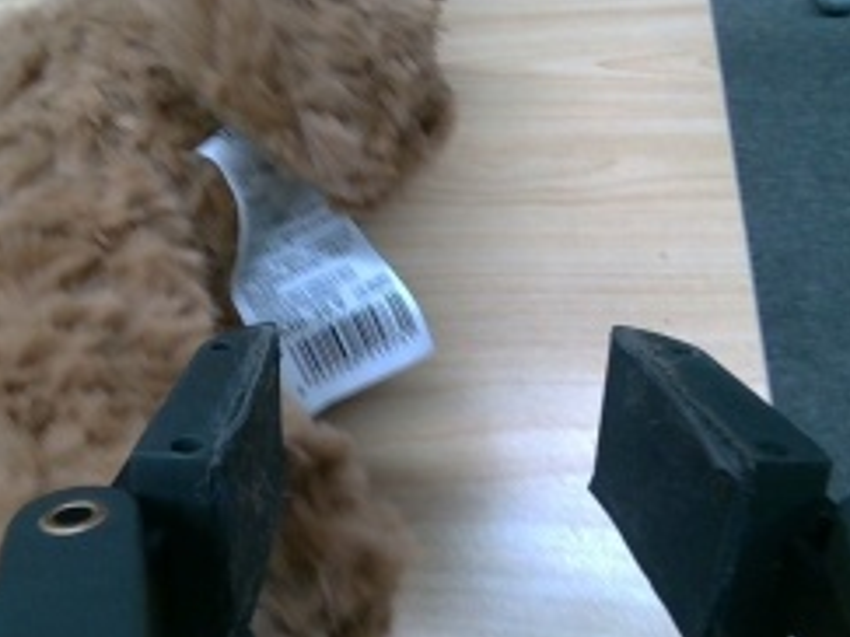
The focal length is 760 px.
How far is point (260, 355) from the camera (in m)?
0.09
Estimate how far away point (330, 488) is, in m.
0.10
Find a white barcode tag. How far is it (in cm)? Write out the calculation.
Location: (316, 281)
Edges: (217, 138), (376, 381)
Span in the image = √((376 − 217)² + (381 − 138)²) = 290 px
True span ≈ 6.3 cm
Depth = focal length × true span ÷ span in the image = 760 × 6.3 ÷ 290 = 16.5 cm
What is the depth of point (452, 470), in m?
0.21
